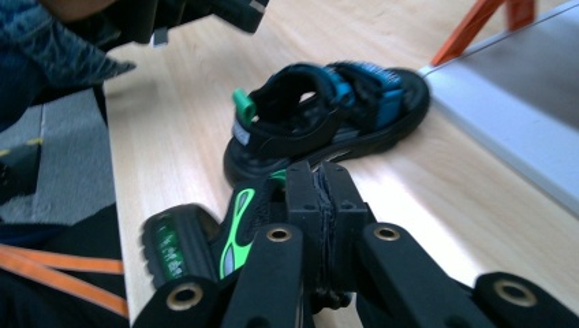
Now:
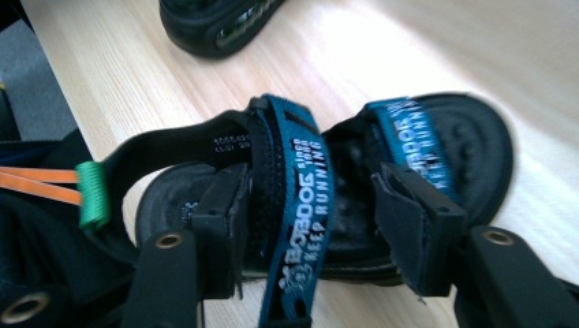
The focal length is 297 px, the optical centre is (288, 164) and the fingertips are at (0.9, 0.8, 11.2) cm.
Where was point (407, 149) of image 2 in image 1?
out of view
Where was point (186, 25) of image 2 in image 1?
[244, 176]
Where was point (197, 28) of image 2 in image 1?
[250, 180]
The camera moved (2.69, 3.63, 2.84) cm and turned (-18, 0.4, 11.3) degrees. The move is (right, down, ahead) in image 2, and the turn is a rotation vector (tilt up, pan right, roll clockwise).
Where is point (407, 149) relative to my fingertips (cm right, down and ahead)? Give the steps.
In image 1: out of view, so can't triangulate
Depth by eye ≈ 10.2 cm
Right of the camera = (x − centre x) × depth ÷ focal length = (407 − 288) × 10.2 ÷ 297 = 4.1 cm
Down from the camera = (y − centre y) × depth ÷ focal length = (149 − 164) × 10.2 ÷ 297 = -0.5 cm
Offset = (right, down, depth) − fingertips = (4.1, -0.5, 10.2) − (0.9, 0.8, 11.2) = (3.2, -1.3, -1.0) cm
Between the fingers? maybe
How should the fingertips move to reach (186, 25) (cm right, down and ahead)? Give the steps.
In image 1: (244, 176)
Lens distortion: small
Without the rotation = (244, 176) rotated by (18, -0.4, -11.3) degrees = (234, 90)
Shift in y = 90 − 25 = 65 px
Pixels from centre = 90 − 164 = -74 px
Depth = (focal length × move down − pixels from centre × move ahead) ÷ shift = (297 × 3.63 − (-74) × 2.84) ÷ 65 = (1078.11 − (-210.16)) ÷ 65 = 1288.27 ÷ 65 = 19.8 cm
Right of the camera = (x − centre x) × depth ÷ focal length = (186 − 288) × 19.8 ÷ 297 = -6.8 cm
Down from the camera = (y − centre y) × depth ÷ focal length = (25 − 164) × 19.8 ÷ 297 = -9.3 cm
Offset = (right, down, depth) − fingertips = (-6.8, -9.3, 19.8) − (0.9, 0.8, 11.2) = (-7.7, -10.1, 8.6) cm
Between the fingers? no
